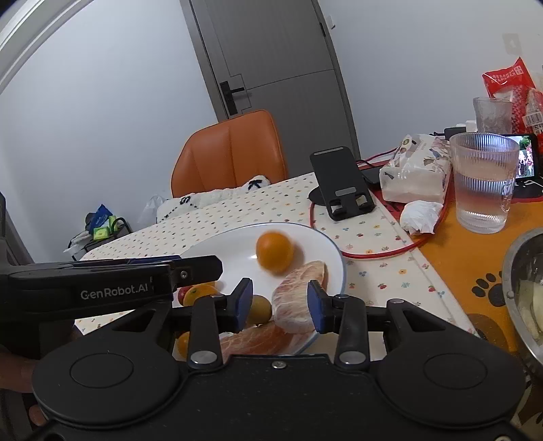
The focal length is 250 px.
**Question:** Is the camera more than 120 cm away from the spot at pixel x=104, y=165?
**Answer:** yes

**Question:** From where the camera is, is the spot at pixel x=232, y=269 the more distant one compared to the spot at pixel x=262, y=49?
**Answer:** no

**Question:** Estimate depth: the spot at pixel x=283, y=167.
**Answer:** The depth at the spot at pixel x=283, y=167 is 68 cm.

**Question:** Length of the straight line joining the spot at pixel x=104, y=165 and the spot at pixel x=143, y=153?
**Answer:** The distance of the spot at pixel x=104, y=165 from the spot at pixel x=143, y=153 is about 38 cm.

